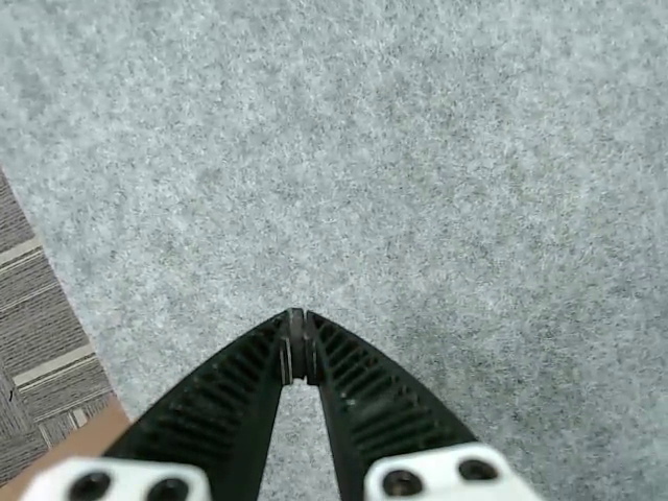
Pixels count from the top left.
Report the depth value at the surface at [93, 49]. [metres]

0.194 metres.

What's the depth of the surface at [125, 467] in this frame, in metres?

0.074 metres.

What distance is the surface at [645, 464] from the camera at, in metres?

0.188 metres.

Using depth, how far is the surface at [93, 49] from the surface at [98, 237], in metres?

0.077 metres.

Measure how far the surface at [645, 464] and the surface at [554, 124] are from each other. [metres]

0.140 metres.

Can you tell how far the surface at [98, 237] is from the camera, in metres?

0.201 metres.

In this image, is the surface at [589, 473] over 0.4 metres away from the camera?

No.

